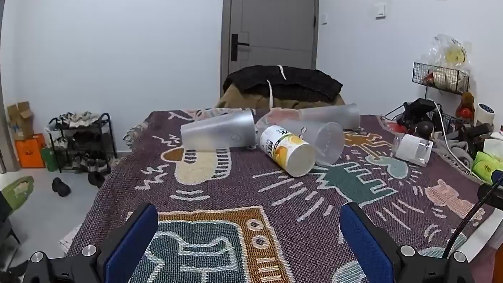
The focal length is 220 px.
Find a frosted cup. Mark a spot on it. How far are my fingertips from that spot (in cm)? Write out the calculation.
Where the fingertips would meet: pixel (246, 196), depth ≈ 13.1 cm
Frosted cup: pixel (234, 129), depth ≈ 44.4 cm
Ahead = object depth - fingertip depth = 44.4 - 13.1 = 31.3 cm
Right of the fingertips ≈ -2.6 cm
Down from the fingertips ≈ -5.6 cm
Distance = √(ahead² + right² + down²) = √(31.3² + (-2.6)² + (-5.6)²) = 31.9 cm
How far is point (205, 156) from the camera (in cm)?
43.4
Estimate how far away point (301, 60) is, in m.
1.887
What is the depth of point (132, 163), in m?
0.331
